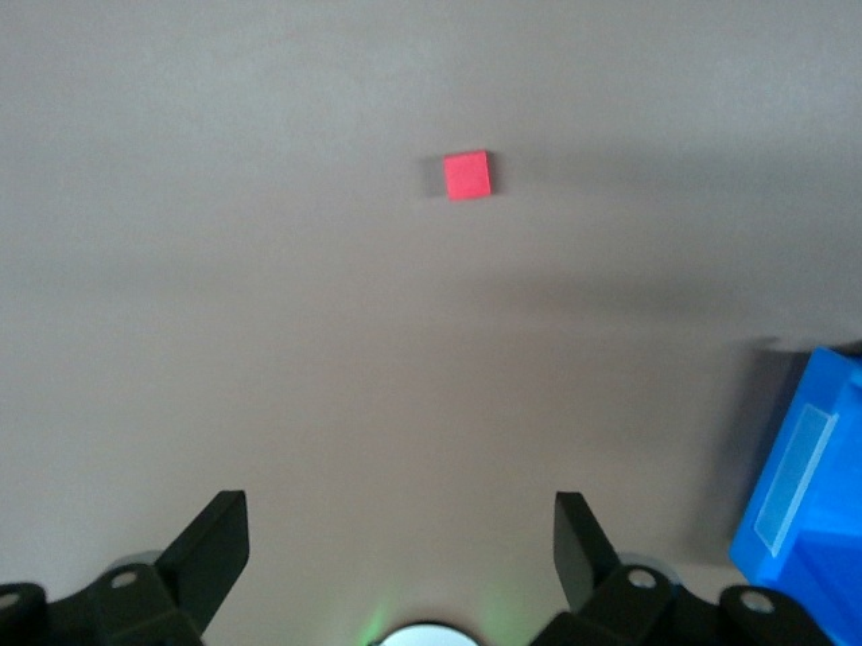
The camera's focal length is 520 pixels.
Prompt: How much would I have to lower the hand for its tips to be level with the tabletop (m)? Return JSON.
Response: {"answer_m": 0.346}

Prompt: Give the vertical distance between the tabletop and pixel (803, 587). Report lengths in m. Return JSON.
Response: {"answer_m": 0.068}

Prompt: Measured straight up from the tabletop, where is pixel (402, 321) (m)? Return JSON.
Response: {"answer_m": 0.000}

